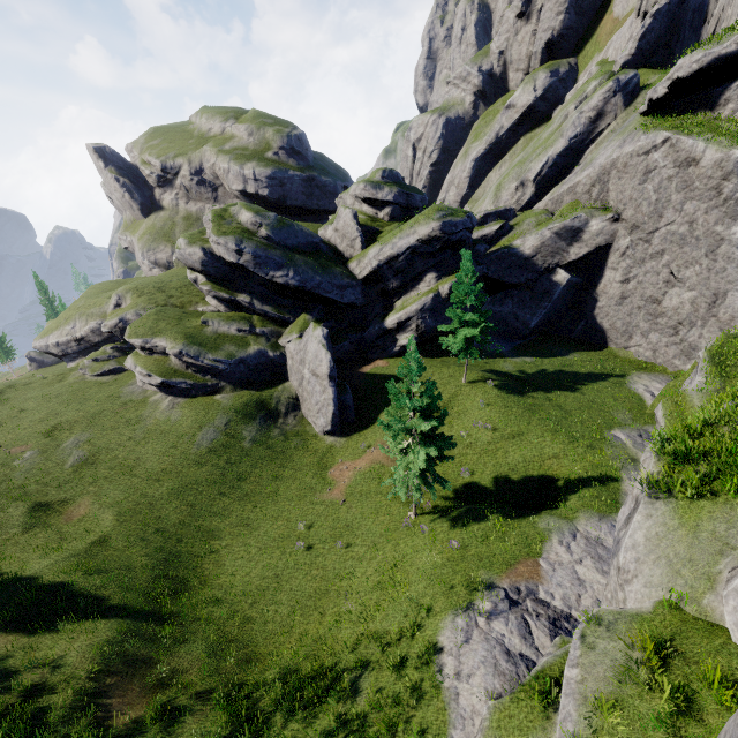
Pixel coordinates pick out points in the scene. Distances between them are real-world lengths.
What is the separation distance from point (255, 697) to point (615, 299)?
3942 centimetres

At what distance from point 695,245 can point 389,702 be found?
3414cm

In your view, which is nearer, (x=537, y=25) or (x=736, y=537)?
(x=736, y=537)

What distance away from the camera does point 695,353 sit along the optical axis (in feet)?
93.6

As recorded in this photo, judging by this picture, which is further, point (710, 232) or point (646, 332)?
point (646, 332)

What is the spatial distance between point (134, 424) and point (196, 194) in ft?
139

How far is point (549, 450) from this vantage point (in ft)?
76.8

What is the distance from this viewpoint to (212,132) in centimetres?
5953

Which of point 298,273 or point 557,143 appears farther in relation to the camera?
point 557,143

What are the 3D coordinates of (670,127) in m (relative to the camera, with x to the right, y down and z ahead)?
(22.63, -18.13, 27.69)

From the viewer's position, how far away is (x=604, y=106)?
40.6m

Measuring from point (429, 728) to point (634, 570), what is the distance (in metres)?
7.38

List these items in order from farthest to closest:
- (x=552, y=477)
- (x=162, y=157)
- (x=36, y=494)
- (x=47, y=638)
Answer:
(x=162, y=157), (x=36, y=494), (x=552, y=477), (x=47, y=638)

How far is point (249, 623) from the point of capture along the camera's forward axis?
18.4 metres

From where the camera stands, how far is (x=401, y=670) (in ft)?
42.2

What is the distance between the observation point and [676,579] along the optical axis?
377 inches

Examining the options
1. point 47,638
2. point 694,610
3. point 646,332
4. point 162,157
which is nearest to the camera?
point 694,610

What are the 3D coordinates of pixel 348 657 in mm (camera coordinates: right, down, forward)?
(-814, 11650, 14883)

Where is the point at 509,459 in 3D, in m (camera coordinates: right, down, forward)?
(9.11, 5.88, 23.98)

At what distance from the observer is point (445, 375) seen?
32438 mm

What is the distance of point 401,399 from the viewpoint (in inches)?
674

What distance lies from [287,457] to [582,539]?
20.7 meters

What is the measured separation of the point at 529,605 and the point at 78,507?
27.3m
